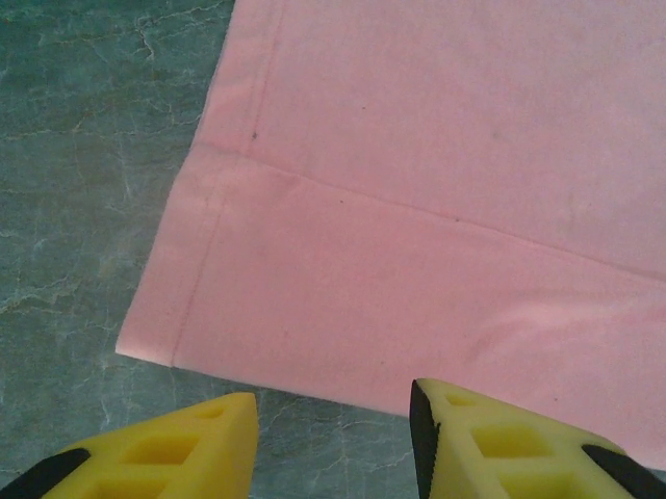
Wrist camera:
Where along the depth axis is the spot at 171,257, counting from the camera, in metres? 0.178 m.
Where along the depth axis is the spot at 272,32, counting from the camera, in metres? 0.196 m.
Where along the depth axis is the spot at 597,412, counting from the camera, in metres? 0.187 m.
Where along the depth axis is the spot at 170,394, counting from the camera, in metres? 0.171 m.
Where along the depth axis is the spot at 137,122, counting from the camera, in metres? 0.184 m.
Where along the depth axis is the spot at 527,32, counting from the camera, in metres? 0.209 m.
